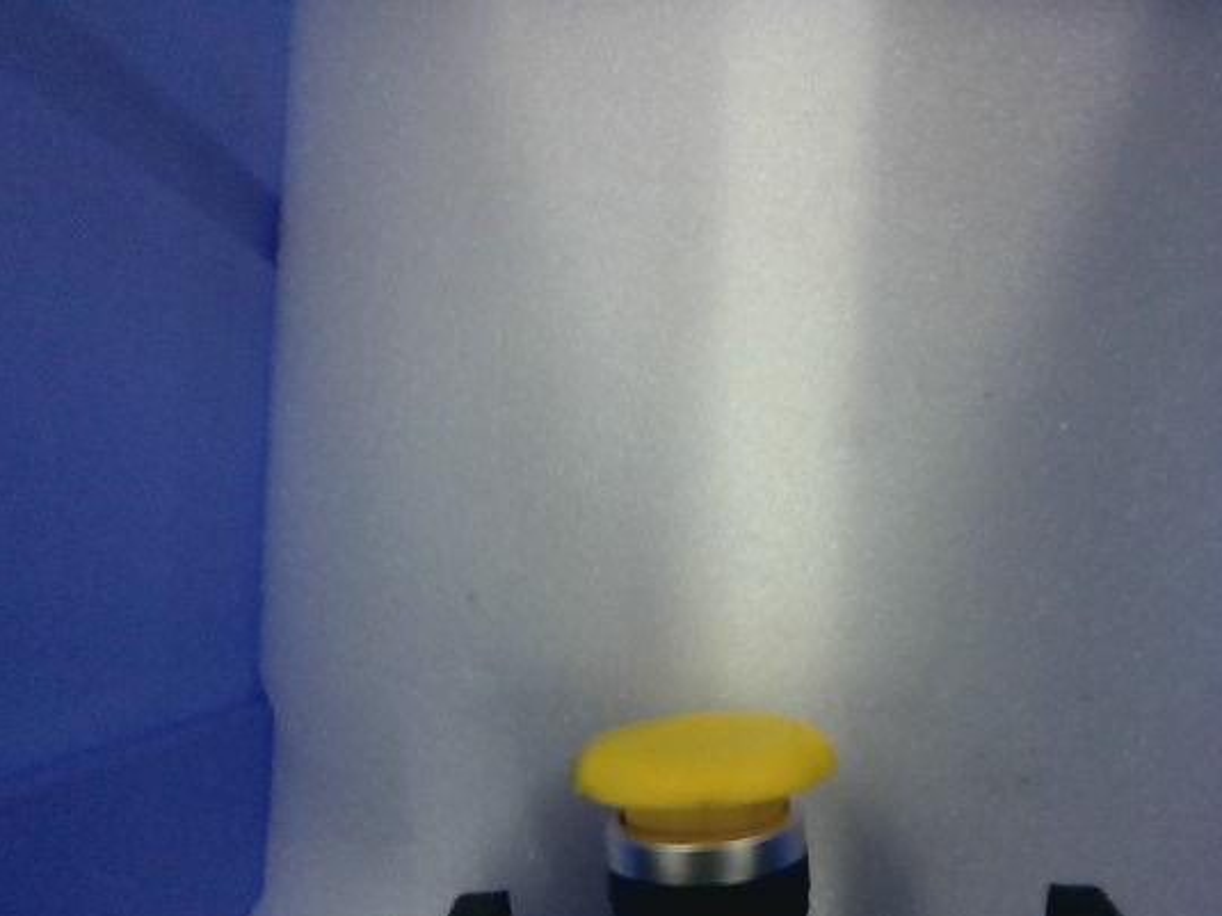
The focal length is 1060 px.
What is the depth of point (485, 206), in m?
0.18
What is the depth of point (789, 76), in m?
0.18
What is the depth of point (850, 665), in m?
0.18
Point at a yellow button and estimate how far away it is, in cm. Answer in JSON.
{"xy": [704, 775], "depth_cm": 14.8}
